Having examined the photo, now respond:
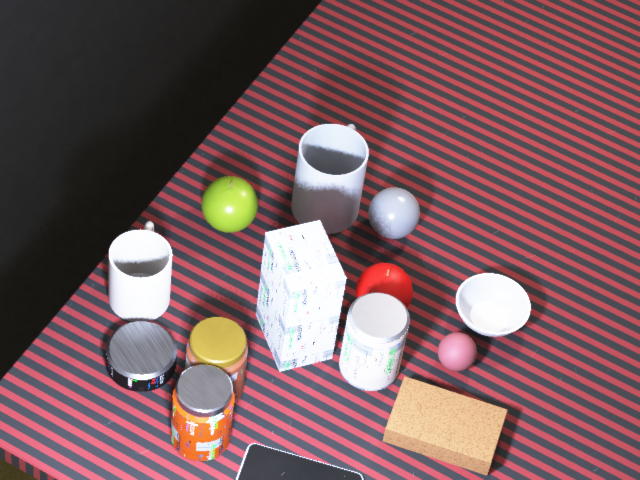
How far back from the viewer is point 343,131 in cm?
234.9

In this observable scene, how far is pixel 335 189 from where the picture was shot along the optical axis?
2.31 metres

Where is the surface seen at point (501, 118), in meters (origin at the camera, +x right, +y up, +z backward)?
(0.251, 0.168, -2.536)

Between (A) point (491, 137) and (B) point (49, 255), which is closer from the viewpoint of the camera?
(A) point (491, 137)

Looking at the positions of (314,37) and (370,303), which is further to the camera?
(314,37)

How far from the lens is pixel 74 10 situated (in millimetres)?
2452

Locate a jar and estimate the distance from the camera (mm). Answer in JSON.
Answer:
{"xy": [202, 412], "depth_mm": 2067}

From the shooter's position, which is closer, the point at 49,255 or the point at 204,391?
the point at 204,391

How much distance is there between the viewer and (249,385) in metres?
2.22

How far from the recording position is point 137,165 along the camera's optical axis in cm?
292.9

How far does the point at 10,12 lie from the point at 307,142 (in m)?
0.41

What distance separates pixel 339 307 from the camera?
2.17 meters

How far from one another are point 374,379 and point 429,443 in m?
0.11

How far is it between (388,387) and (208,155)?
16.74 inches

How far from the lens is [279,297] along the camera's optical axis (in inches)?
85.14

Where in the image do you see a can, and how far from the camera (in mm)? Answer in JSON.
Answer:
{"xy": [374, 341], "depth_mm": 2150}

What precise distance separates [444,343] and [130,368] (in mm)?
383

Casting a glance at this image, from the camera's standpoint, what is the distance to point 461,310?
230.1 cm

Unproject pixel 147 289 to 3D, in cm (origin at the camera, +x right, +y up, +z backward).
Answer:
(-20.8, -6.0, -221.5)
